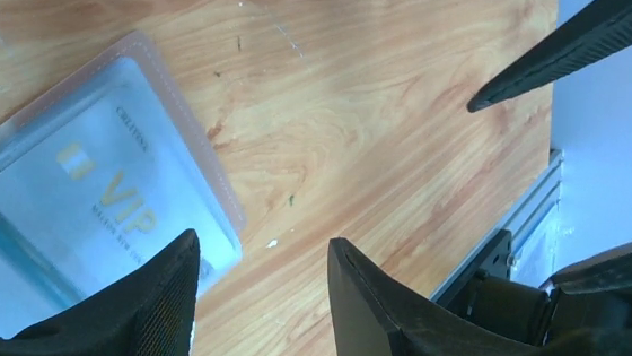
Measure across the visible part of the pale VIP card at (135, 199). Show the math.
True size ≈ 6.0 cm
Edges: (58, 270), (187, 152)
Size in pixels = √((187 − 58)² + (270 − 152)²) = 175 px
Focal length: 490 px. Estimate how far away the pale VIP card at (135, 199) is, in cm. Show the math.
Depth = focal length × true size / size in pixels = 490 × 6.0 / 175 = 16.8 cm
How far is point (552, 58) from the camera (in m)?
0.11
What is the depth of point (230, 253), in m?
0.21
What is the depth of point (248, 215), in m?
0.24
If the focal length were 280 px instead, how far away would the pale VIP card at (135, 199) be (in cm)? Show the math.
Depth = focal length × true size / size in pixels = 280 × 6.0 / 175 = 9.6 cm
